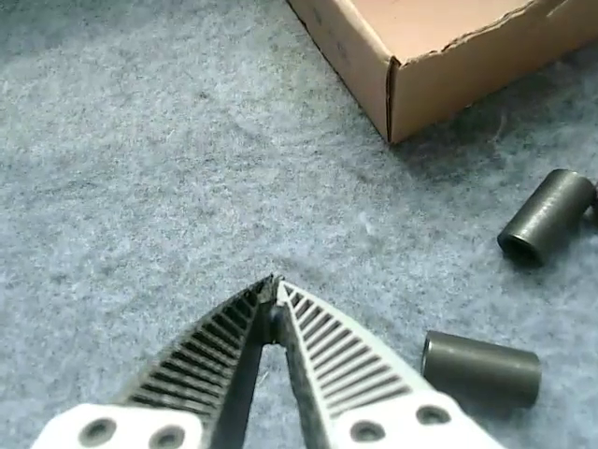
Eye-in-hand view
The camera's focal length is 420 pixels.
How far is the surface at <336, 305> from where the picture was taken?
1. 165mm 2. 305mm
1. 165mm
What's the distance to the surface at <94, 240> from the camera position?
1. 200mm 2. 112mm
1. 200mm
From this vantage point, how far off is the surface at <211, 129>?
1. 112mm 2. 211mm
2. 211mm
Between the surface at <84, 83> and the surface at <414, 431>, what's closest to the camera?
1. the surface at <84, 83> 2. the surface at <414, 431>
2. the surface at <414, 431>
